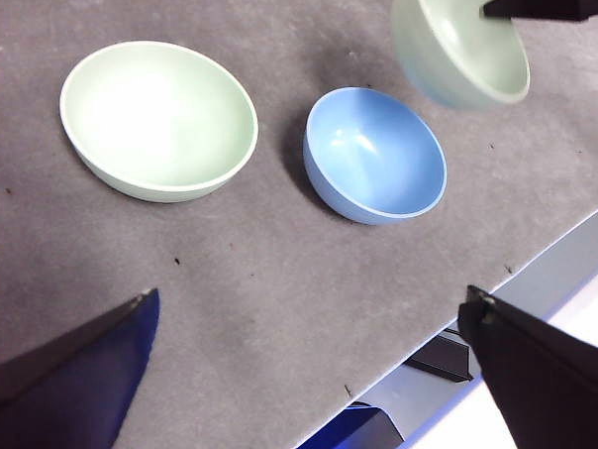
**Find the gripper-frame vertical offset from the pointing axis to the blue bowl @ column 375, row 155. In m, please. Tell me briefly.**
Go 0.03 m down.

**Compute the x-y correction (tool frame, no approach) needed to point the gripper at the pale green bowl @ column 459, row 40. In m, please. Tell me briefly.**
Approximately 0.14 m to the right and 0.07 m up.

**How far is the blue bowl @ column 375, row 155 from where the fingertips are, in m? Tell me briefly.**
Close to 0.34 m.

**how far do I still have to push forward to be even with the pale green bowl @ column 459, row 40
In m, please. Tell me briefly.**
Something like 0.34 m.

